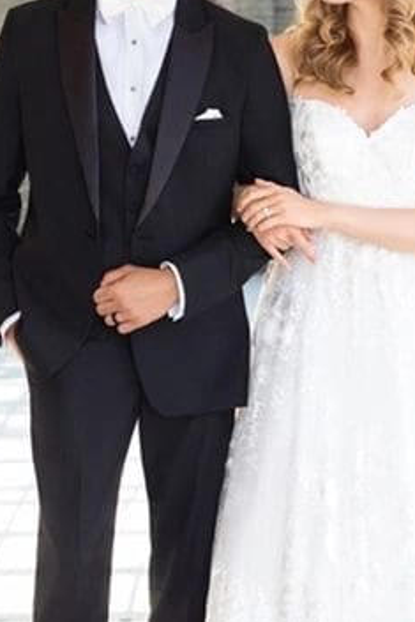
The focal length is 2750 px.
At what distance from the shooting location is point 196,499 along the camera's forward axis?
547 centimetres

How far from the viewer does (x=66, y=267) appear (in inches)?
211

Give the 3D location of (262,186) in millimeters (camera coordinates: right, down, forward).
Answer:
(106, -242, 5346)

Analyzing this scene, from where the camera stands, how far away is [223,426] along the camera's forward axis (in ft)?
18.0

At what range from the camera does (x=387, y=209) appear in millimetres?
5477

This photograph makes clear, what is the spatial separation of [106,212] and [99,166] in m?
0.09

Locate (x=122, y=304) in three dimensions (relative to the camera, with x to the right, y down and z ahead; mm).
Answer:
(-161, -12, 5219)

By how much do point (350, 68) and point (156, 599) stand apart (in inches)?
45.1

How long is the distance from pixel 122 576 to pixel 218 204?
3.91 m

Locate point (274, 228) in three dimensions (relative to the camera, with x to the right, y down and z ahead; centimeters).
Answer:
(13, -16, 535)

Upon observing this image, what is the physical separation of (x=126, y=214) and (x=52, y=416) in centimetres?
42

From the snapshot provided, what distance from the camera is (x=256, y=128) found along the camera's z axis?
17.8 ft

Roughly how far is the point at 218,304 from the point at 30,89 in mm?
557

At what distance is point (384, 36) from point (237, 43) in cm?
31

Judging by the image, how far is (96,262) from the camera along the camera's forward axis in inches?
210

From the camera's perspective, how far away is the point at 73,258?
17.5ft

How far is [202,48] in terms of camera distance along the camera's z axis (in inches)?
210

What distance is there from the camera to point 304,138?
551cm
